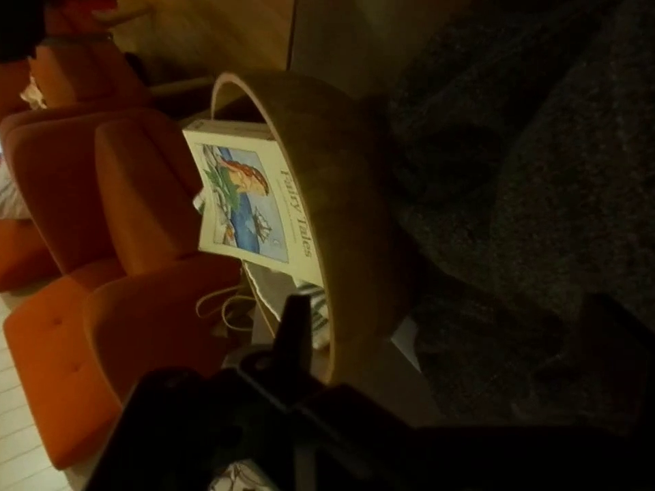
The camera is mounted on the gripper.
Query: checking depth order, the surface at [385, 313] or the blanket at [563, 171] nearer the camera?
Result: The blanket at [563, 171] is nearer.
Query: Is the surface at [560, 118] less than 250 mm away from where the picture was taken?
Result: Yes
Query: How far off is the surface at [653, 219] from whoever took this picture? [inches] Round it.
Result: It's about 7 in away.
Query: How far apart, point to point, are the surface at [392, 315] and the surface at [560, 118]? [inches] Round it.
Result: Around 9 in.
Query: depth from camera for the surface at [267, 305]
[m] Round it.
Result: Approximately 0.52 m.
